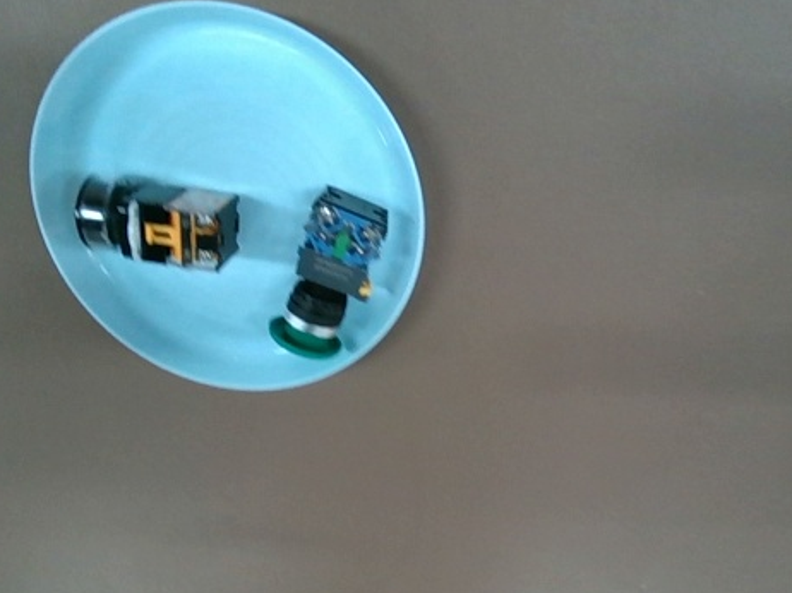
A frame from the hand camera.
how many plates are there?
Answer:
There is one plate.
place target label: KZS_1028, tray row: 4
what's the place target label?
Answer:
KZS_1028
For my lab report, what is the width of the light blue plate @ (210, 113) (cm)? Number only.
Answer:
18.5
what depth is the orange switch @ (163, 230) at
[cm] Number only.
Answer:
29.8
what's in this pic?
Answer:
A light blue plate on a brown surface, holding two electrical push-button switches.
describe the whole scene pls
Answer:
A round light blue plate sits in the upper left on a plain brownish surface. Two switch-like electrical parts lie on it, one black with orange parts and the other black and blue with a green button. The rest of the surface is empty.
